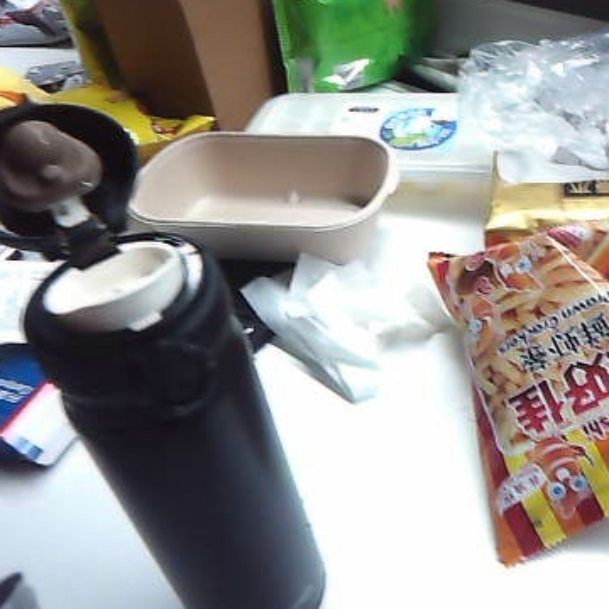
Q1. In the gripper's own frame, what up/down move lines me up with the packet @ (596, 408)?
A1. 16.9 centimetres down

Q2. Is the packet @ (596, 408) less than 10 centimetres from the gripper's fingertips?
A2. No

